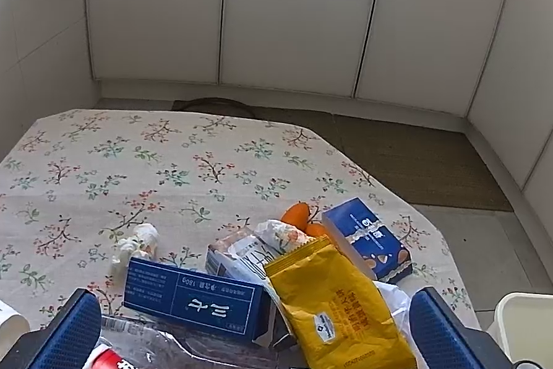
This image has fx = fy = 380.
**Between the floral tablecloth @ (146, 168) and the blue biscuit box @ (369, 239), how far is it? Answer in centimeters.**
Somewhere around 27.7 centimeters.

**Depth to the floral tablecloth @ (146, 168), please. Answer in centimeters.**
Around 46.1 centimeters.

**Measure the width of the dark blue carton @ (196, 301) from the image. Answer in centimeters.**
Maybe 3.8 centimeters.

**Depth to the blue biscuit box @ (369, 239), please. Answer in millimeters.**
Maybe 385 millimeters.

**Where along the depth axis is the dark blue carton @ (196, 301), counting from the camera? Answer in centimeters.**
I'd say 26.1 centimeters.

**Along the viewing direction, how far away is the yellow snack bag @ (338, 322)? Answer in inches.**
10.8 inches from the camera.

